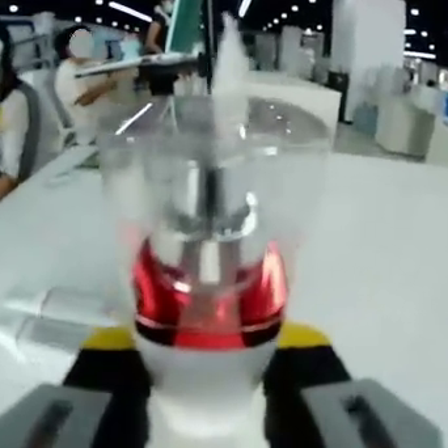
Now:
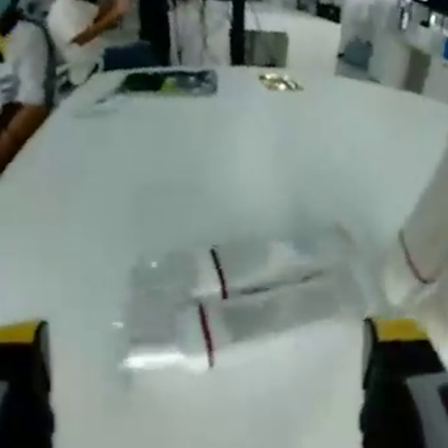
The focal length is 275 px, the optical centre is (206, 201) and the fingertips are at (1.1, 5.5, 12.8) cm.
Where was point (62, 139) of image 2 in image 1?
[23, 205]
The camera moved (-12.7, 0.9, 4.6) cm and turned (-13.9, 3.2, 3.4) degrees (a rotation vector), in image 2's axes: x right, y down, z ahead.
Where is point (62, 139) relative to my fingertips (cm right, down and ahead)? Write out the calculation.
In image 1: (23, 205)
Lens distortion: too large to triangulate
Estimated depth ≈ 27.6 cm
Right of the camera ≈ -16.4 cm
Down from the camera ≈ -7.1 cm
Offset = (right, down, depth) − fingertips = (-16.4, -7.1, 27.6) − (1.1, 5.5, 12.8) = (-17.5, -12.6, 14.8) cm
If I closed now, would that point be between the fingertips? no
